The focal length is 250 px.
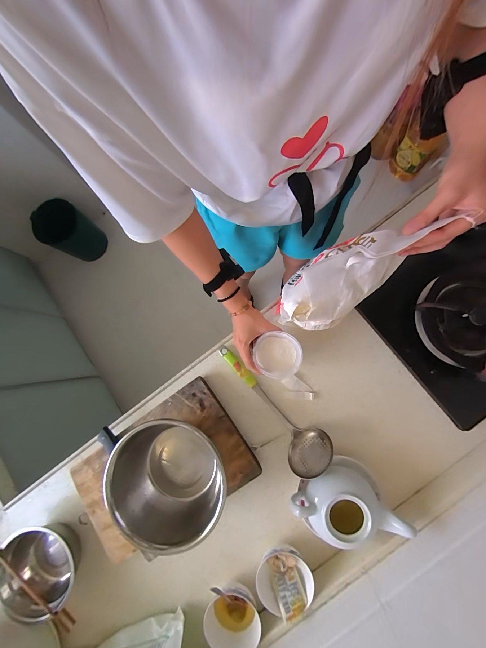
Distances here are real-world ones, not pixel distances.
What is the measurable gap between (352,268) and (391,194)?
142.5 cm

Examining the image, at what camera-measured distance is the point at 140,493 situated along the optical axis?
1.699ft

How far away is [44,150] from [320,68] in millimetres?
1382

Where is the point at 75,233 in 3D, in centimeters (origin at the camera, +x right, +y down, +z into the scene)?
(-82.2, -44.5, 120.4)

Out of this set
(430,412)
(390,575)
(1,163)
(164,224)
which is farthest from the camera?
(1,163)

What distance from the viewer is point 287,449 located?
574 mm

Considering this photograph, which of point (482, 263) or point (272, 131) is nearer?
point (272, 131)

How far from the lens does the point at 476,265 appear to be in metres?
0.580

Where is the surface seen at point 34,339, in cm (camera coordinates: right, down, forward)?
(-97.2, 7.1, 114.3)

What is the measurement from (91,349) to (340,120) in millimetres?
1678

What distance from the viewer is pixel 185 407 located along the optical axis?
567 millimetres

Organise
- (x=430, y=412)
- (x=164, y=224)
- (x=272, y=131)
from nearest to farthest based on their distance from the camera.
1. (x=272, y=131)
2. (x=164, y=224)
3. (x=430, y=412)

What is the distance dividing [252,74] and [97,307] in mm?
1890

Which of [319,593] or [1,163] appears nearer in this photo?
[319,593]

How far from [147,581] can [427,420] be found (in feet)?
2.408

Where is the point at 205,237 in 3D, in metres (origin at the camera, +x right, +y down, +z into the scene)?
(-0.066, -0.151, 0.428)

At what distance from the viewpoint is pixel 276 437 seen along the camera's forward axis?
0.583 meters

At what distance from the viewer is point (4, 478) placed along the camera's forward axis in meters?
0.654

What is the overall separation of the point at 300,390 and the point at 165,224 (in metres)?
0.451

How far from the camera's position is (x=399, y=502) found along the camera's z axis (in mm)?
526

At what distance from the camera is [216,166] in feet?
0.961

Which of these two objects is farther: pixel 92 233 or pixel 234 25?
pixel 92 233

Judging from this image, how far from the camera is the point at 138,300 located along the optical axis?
208.4 centimetres
